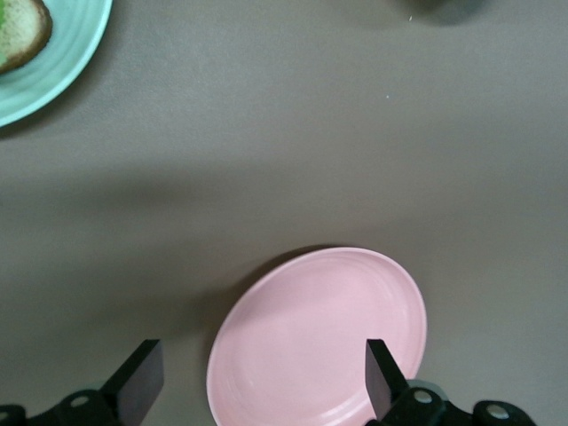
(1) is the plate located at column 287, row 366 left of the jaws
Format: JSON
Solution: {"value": false}
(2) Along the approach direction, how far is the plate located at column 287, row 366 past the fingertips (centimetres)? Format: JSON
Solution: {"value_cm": 13}
